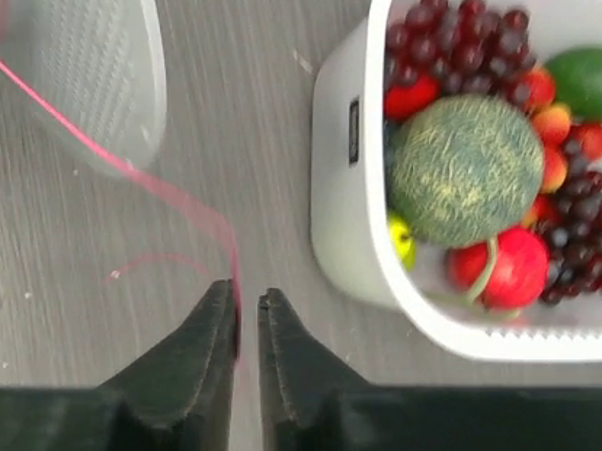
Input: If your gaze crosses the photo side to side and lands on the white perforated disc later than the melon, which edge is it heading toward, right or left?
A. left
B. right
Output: A. left
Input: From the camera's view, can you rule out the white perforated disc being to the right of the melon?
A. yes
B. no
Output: A. yes
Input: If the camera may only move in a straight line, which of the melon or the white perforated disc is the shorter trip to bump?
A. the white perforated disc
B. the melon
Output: A. the white perforated disc
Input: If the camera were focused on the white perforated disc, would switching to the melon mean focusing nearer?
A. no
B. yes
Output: A. no
